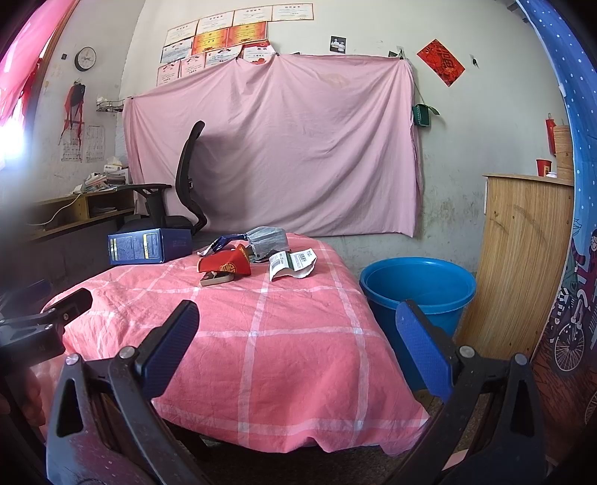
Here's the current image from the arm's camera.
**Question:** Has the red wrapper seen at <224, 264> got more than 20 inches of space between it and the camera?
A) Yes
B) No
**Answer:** B

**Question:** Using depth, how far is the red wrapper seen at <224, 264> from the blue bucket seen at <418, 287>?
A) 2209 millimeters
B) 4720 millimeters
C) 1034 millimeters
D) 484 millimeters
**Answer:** D

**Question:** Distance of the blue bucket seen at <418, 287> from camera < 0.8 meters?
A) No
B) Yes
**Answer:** B

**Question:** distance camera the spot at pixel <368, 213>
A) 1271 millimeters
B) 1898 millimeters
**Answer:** A

